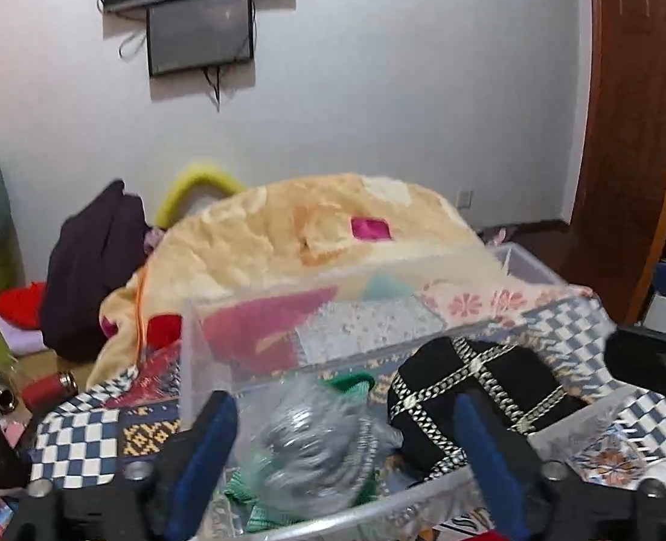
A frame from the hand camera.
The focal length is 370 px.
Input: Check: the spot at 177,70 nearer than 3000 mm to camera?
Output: yes
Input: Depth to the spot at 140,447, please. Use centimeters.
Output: 21.4 cm
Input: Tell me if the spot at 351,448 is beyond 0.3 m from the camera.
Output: no
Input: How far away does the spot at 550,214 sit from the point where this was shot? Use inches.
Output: 83.9 in
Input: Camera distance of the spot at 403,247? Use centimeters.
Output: 70.3 cm
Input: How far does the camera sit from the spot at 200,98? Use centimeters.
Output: 128.7 cm
